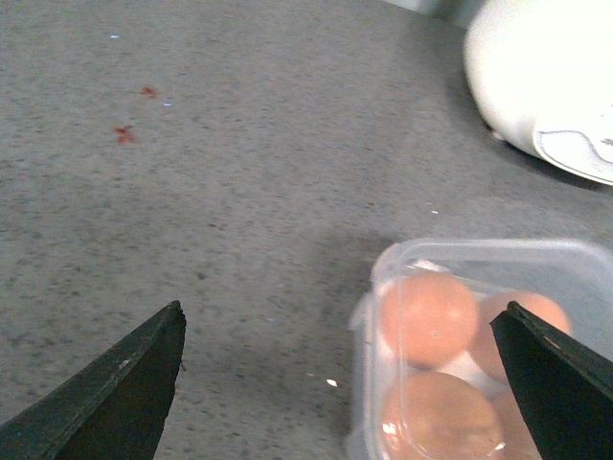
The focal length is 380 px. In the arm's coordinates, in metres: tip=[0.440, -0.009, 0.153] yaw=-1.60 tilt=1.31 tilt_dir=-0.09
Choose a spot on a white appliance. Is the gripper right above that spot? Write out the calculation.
White appliance: at (539, 55)
Spot straight below the gripper: (277, 428)
Gap right in the image ≈ 0.163 m
Gap up in the image ≈ 0.236 m
Image right, in the arm's axes = (cos(yaw), sin(yaw)) = (cos(-1.60), sin(-1.60)) = (-0.029, -1.000)
Image up, in the arm's axes = (-sin(yaw), cos(yaw)) = (1.000, -0.029)
Move = gap right × image right + gap up × image up = 0.163 × (-0.029, -1.000) + 0.236 × (1.000, -0.029) = (0.231, -0.170) m
Target = tip + move = (0.440, -0.009) + (0.231, -0.170) = (0.671, -0.179) m
Length of the move = √(0.231² + (-0.170)²) = 0.287 m
Lined up (within 0.02 m)? 0.287 ≥ 0.02, so no
